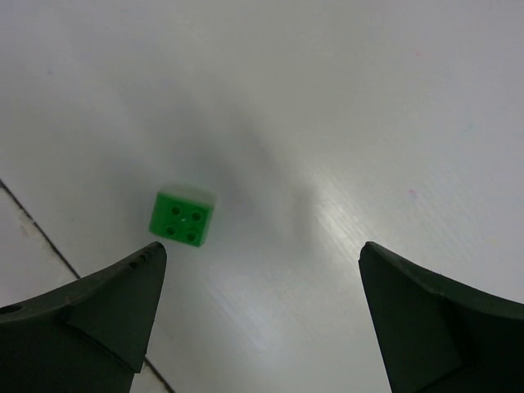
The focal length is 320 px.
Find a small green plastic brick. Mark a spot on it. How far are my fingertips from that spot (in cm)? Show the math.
Where the fingertips would meet: pixel (261, 249), depth ~ 14.9 cm
Small green plastic brick: pixel (181, 219), depth ~ 25.2 cm
Forward = object depth - fingertip depth = 25.2 - 14.9 = 10.3 cm
Right of the fingertips ~ -6.4 cm
Down from the fingertips ~ -0.7 cm
Straight-line distance = sqrt(forward**2 + right**2 + down**2) = sqrt(10.3**2 + (-6.4)**2 + (-0.7)**2) = 12.1 cm
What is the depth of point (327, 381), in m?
0.270
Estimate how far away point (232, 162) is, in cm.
25.9
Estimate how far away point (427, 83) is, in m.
0.252
